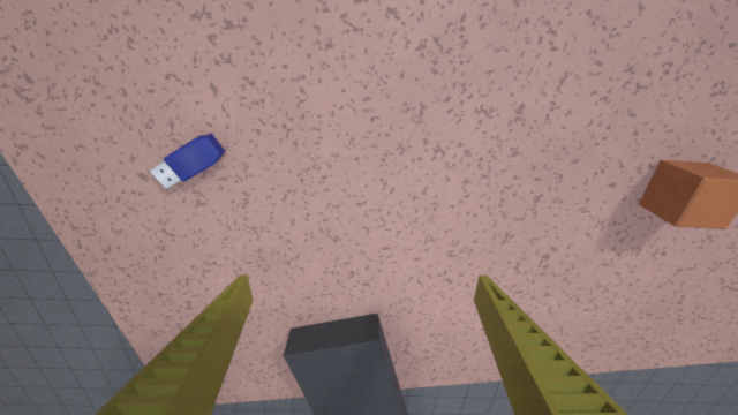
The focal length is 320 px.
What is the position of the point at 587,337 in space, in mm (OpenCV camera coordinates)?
(159, 95, 236)

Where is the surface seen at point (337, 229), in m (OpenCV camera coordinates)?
(-0.019, 0.013, 0.192)

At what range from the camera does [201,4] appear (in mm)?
139

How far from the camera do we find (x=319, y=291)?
0.702 feet

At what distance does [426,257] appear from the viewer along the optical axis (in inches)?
7.94

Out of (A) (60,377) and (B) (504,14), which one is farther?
(A) (60,377)

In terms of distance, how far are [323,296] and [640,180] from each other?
0.199 meters

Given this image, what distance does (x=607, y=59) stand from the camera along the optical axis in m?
0.150

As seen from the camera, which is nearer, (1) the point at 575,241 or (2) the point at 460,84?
(2) the point at 460,84

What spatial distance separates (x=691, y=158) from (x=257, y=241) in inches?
9.64

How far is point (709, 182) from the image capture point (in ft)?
0.492

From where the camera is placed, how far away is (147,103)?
0.158 m

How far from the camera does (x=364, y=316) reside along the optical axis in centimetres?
22.2

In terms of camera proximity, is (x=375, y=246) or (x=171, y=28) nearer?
(x=171, y=28)

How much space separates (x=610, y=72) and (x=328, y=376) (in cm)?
23.6

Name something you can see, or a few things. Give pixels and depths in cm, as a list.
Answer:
- box [345, 367]: 21.3 cm
- plug [188, 160]: 16.2 cm
- cube [692, 194]: 15.4 cm

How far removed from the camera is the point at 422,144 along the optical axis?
6.62 inches
